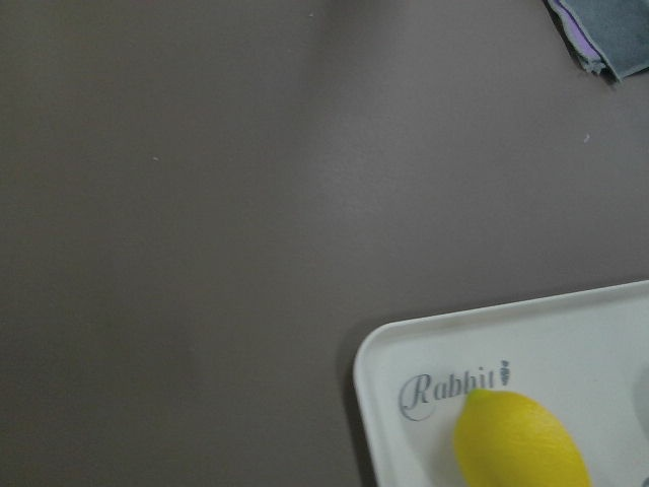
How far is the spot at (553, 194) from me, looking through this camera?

The camera is separated from the spot at (553, 194) by 39.7 cm.

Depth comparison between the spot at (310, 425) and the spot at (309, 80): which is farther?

When the spot at (310, 425) and the spot at (309, 80) are compared by camera distance, the farther is the spot at (309, 80).

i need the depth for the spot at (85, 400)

The spot at (85, 400) sits 26.6 cm from the camera.

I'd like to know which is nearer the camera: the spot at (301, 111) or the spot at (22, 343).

Of the spot at (301, 111) and the spot at (22, 343), nearest the camera position is the spot at (22, 343).

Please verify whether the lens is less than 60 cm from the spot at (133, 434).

yes

